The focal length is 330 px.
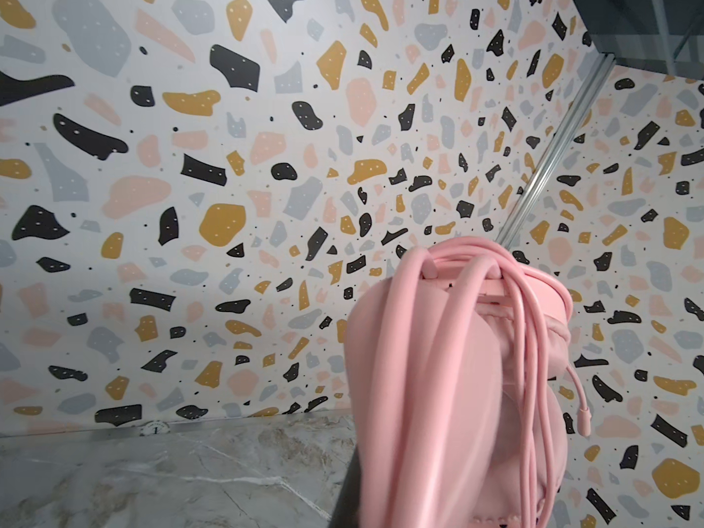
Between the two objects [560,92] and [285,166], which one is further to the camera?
[560,92]

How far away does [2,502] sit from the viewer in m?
0.413

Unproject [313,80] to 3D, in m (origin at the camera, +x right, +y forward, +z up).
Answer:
(-0.050, 0.469, 0.236)

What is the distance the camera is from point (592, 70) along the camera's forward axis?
0.708 m

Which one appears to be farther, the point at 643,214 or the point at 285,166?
the point at 643,214

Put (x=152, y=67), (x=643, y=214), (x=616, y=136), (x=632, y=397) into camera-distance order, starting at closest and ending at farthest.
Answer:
1. (x=152, y=67)
2. (x=632, y=397)
3. (x=643, y=214)
4. (x=616, y=136)

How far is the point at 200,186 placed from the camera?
464 mm

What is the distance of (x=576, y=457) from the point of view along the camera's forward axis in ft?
2.026

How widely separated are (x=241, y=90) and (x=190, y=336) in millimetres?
349

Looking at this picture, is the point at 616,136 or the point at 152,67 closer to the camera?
the point at 152,67

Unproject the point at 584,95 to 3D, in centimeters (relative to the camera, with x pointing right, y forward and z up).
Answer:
(54.3, 71.5, 36.6)

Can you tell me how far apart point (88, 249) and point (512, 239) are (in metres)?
0.814

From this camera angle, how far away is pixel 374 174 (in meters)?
0.576

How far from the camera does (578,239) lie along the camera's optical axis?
696mm

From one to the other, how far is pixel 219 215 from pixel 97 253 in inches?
5.55

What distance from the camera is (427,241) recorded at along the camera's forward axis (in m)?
0.705

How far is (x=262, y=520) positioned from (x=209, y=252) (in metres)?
0.372

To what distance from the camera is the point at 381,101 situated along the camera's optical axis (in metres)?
0.527

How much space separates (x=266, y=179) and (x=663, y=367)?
759mm

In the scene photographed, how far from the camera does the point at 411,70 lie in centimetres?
52.7

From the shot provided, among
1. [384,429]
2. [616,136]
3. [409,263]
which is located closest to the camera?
[384,429]

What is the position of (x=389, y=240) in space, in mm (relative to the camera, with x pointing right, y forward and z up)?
(78, 656, 43)

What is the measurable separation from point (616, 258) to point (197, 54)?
0.796m
